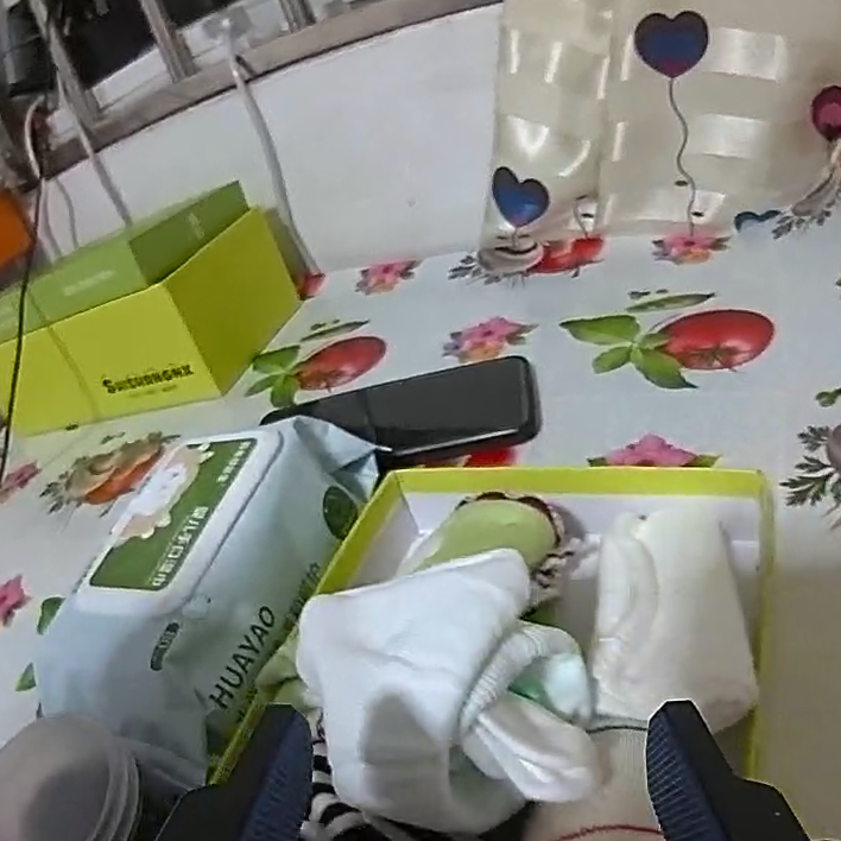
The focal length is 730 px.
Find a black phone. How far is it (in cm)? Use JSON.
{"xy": [460, 411], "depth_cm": 37.3}
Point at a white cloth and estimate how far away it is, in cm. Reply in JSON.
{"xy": [413, 663], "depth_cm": 15.5}
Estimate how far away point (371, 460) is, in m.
0.33
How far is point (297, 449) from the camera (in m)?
0.29
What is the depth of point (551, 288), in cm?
48.4
